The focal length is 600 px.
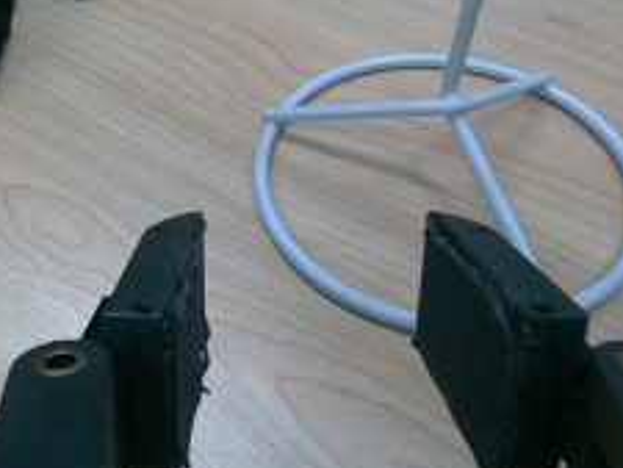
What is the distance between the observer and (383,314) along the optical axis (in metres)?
0.179

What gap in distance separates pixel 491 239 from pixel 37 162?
0.185m

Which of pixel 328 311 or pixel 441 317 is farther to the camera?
pixel 328 311

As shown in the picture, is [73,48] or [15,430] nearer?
[15,430]

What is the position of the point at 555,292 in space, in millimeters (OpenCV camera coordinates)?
(31, 7, 79)

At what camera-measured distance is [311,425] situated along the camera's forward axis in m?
0.160

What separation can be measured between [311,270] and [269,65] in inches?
4.44

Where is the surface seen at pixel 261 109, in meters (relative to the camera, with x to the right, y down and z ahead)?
(-0.020, -0.050, 0.241)

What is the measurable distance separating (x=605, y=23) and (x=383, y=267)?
0.587ft

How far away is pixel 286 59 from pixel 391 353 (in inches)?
5.73

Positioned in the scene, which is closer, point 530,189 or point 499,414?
point 499,414

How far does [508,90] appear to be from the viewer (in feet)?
0.718

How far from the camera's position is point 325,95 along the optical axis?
0.247 m

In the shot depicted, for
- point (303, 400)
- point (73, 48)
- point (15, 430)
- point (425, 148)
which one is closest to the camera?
point (15, 430)

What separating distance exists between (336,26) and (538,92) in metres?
0.095

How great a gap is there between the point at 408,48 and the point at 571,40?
0.073 m

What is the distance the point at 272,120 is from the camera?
229mm

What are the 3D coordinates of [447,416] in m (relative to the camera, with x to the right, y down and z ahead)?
(0.035, 0.048, 0.163)

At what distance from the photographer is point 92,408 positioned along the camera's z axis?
0.198 ft

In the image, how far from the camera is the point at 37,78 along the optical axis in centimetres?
25.2

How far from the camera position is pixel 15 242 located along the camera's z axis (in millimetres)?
196

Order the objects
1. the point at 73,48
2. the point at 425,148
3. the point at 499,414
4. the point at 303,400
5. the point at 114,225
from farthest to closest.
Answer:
the point at 73,48 > the point at 425,148 > the point at 114,225 > the point at 303,400 > the point at 499,414

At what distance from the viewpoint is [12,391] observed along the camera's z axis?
6.2 cm
